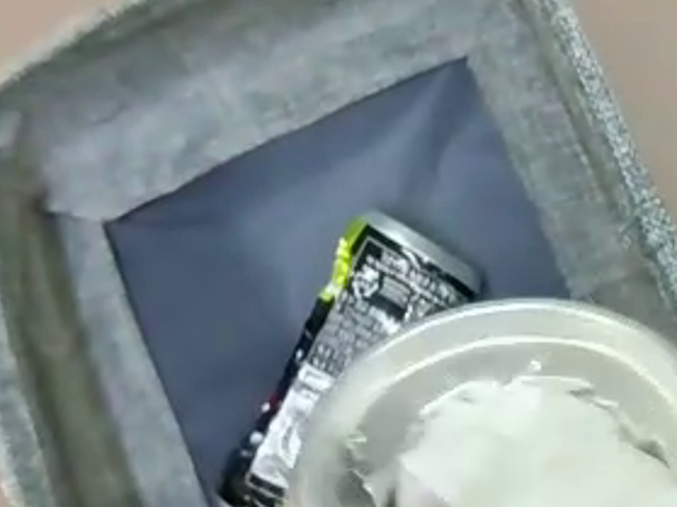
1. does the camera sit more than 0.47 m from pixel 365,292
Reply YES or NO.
NO
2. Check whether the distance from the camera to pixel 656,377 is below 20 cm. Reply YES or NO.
YES
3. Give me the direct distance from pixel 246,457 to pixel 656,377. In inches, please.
~8.1 in
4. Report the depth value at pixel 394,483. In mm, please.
~98 mm
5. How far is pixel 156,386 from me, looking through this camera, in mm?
~340 mm
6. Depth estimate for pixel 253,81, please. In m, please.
~0.340 m
